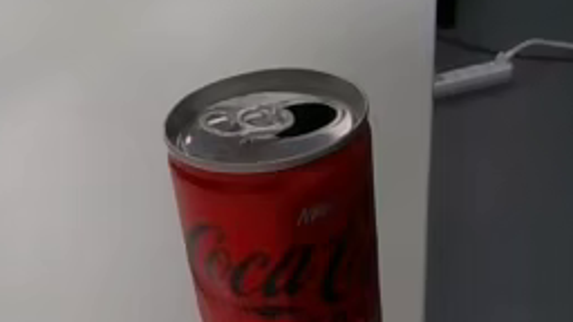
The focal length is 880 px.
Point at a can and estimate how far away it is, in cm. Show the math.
Location: (278, 211)
Edges: (192, 272), (377, 252)
Apparent span = √((377 − 192)² + (272 − 252)²) = 186 px
True span ≈ 4.9 cm
Depth = focal length × true span ÷ apparent span = 880 × 4.9 ÷ 186 = 23.2 cm
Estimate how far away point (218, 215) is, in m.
0.218
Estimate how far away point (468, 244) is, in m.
1.727
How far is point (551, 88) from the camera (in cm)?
213.8
